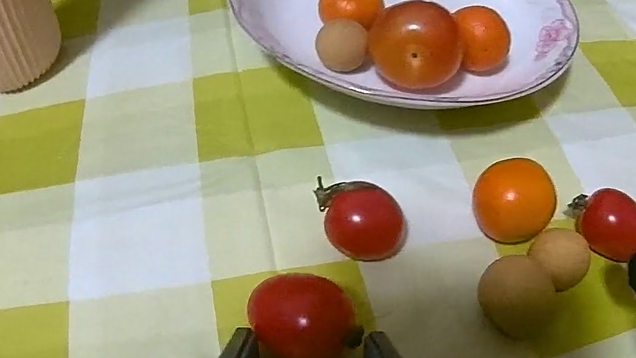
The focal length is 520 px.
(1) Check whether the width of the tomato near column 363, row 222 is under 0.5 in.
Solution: no
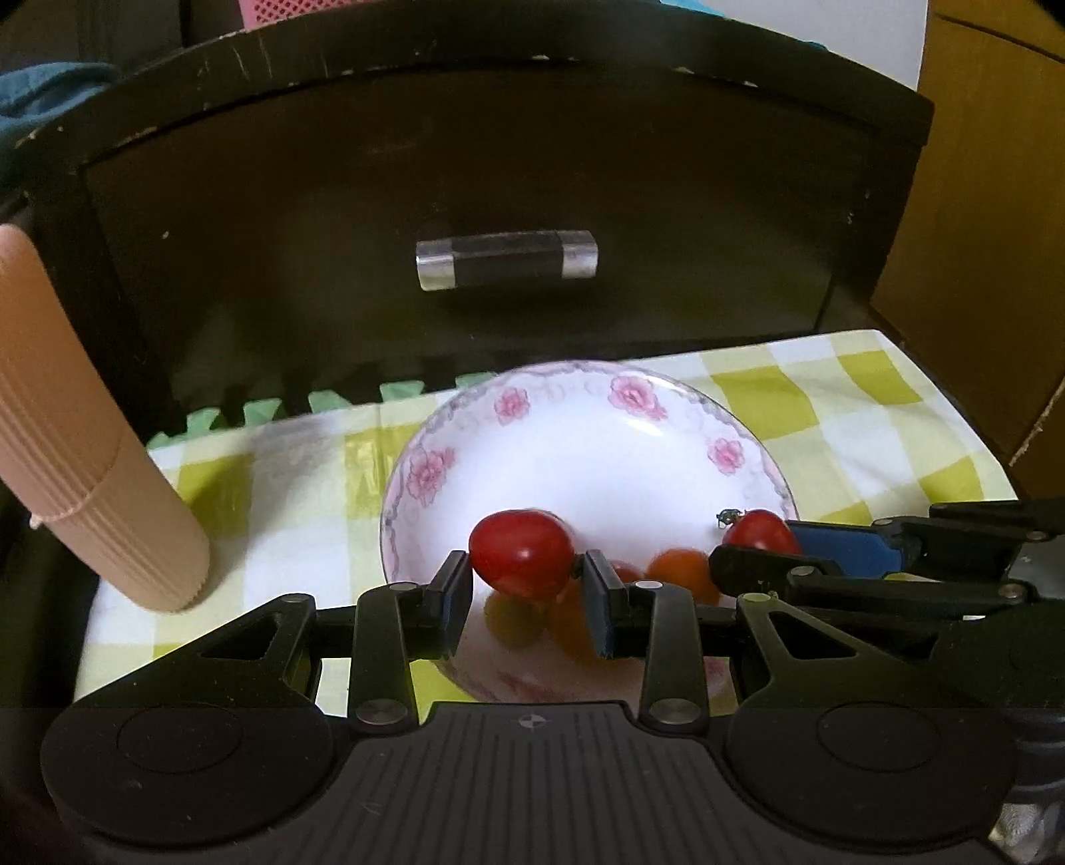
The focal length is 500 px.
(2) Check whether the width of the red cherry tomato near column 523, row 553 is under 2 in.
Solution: yes
